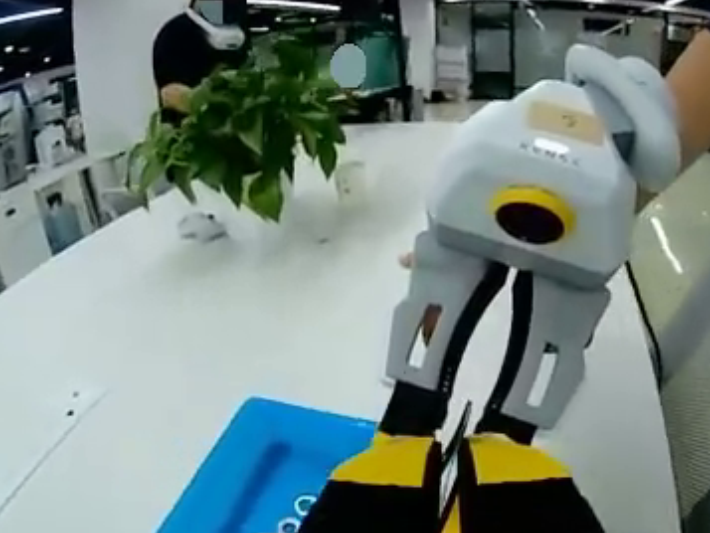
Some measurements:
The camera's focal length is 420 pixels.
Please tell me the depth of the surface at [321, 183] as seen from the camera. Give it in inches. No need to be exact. 40
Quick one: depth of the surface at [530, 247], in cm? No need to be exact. 14
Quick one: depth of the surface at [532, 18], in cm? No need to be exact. 498
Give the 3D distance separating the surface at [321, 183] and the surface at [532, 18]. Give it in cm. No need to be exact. 584
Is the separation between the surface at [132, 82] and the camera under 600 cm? Yes.
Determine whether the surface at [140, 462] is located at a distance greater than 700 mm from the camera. No.
